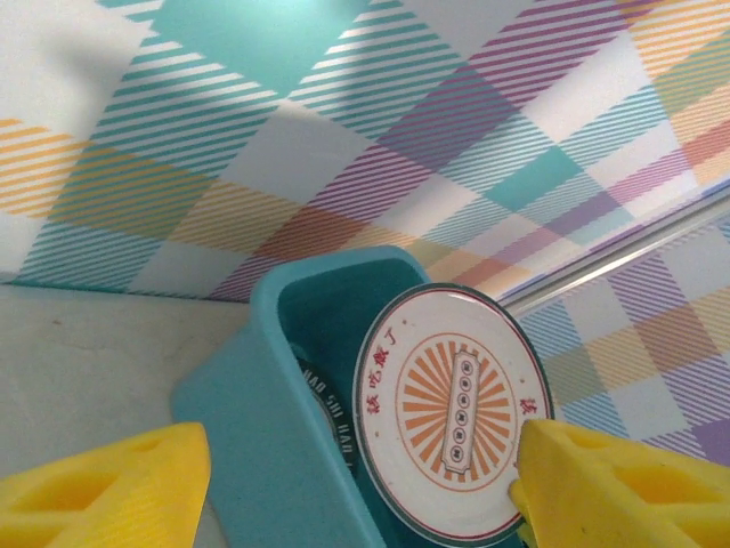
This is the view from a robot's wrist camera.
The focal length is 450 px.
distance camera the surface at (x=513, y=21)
The camera is 28.3 centimeters from the surface at (x=513, y=21).
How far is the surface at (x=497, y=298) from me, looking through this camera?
Somewhere near 88.0 centimeters.
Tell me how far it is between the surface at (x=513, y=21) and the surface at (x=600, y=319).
The distance is about 65.4 centimeters.
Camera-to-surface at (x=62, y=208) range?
Looks like 31.3 centimeters.
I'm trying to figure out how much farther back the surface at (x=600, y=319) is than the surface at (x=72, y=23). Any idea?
The surface at (x=600, y=319) is 58.3 centimeters farther back.
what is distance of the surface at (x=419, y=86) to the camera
31.1 centimeters or so.
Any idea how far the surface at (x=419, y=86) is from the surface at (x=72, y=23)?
It's about 20.5 centimeters.
